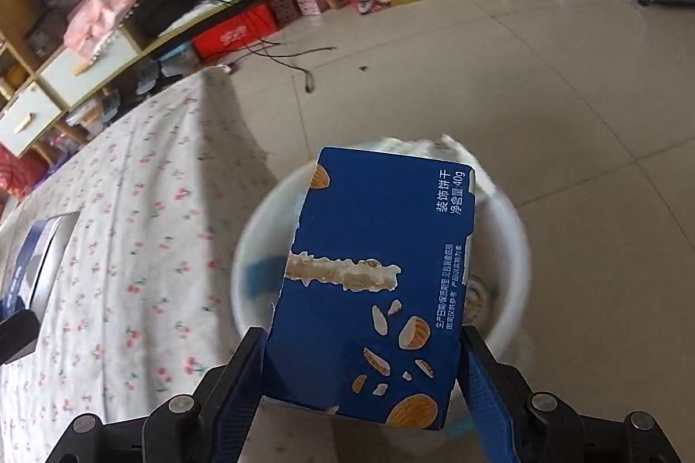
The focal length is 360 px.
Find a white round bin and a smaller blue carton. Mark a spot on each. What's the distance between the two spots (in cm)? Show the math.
White round bin: at (500, 259), depth ~ 21.1 cm
Smaller blue carton: at (365, 330), depth ~ 10.5 cm
Offset across the image ~ 8.6 cm
Depth offset = 21.1 - 10.5 = 10.6 cm
Straight-line distance = sqrt(offset across the image**2 + depth offset**2) = sqrt(8.6**2 + 10.6**2) = 13.6 cm
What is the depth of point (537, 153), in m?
0.576
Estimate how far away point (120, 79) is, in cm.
94.9
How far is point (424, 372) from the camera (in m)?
0.099
